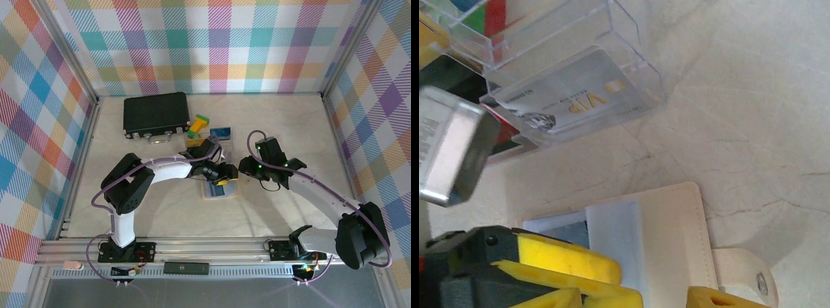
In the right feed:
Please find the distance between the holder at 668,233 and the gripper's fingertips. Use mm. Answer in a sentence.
The separation between the fingertips and the holder at 668,233 measures 112 mm.
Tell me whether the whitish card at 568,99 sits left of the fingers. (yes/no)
yes
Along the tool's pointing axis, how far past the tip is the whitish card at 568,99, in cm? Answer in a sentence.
In the pointing direction, the distance still to close between the jaws and the whitish card at 568,99 is 13.6 cm.
